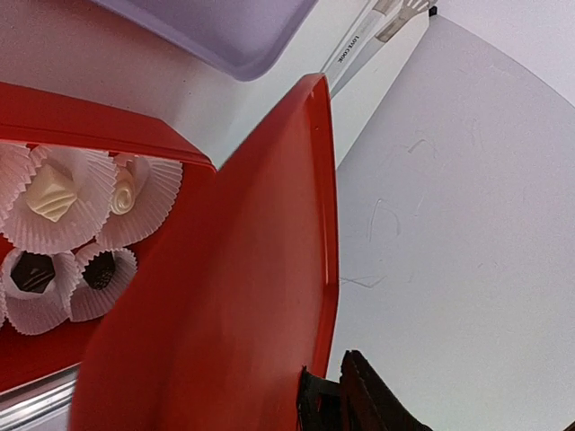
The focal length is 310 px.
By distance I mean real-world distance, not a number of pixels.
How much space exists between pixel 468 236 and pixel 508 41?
0.427m

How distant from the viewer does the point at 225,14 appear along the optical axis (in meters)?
0.176

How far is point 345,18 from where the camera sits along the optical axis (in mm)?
287

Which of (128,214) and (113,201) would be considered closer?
(113,201)

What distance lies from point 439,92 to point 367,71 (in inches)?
9.89

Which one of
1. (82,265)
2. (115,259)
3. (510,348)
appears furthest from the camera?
(510,348)

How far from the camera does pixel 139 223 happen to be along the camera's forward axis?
0.714ft

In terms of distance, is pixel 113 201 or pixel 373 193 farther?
pixel 373 193

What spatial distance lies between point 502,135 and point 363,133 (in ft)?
1.036

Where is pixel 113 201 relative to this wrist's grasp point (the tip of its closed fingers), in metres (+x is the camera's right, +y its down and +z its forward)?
(-0.113, -0.059, 0.097)

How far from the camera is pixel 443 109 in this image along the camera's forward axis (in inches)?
22.34

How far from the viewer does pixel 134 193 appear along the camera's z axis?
20.3 centimetres

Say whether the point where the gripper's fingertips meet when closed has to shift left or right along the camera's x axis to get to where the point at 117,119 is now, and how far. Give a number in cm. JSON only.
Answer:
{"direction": "left", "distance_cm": 8.8}

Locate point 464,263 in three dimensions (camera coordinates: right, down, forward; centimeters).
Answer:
(40.0, 11.4, 56.8)

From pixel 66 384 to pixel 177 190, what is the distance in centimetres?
30.0

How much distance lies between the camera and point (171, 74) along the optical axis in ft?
0.591

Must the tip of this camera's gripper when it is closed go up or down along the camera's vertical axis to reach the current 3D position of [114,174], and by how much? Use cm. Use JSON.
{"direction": "up", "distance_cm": 7.3}

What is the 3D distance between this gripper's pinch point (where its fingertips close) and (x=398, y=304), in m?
0.628

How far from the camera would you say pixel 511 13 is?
35.4 cm

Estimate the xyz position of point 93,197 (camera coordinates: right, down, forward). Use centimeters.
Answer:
(-11.6, -0.8, 16.8)

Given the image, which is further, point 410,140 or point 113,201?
point 410,140

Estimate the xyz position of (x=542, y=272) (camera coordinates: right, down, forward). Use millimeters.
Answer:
(575, 136, 485)

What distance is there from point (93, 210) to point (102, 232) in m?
0.026

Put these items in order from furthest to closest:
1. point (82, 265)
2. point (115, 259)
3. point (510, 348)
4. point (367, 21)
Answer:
point (510, 348) > point (367, 21) > point (115, 259) > point (82, 265)

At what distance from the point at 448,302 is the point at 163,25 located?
69.6 cm

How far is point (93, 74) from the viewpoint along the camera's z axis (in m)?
0.136

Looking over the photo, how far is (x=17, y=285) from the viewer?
0.495 ft
